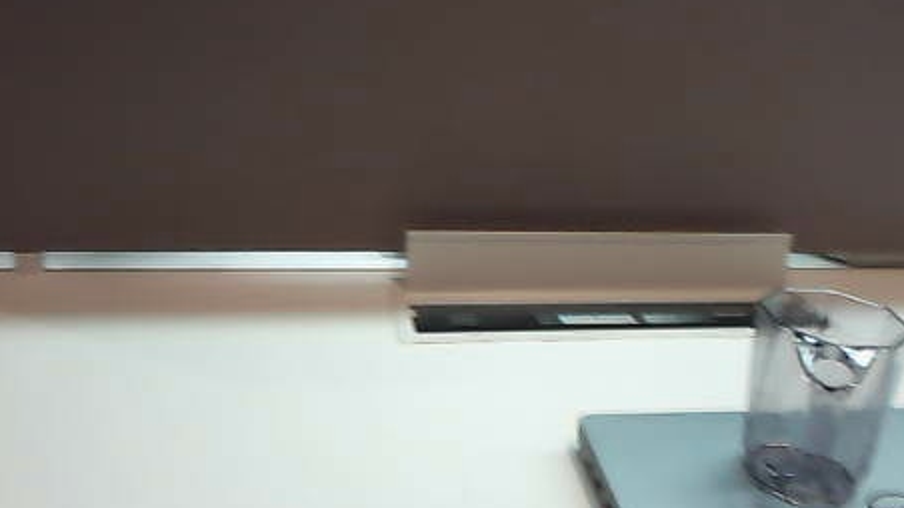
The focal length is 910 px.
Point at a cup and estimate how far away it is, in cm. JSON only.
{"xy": [829, 351], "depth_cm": 46.4}
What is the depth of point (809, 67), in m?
0.842
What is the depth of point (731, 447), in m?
0.562
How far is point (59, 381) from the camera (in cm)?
61.7
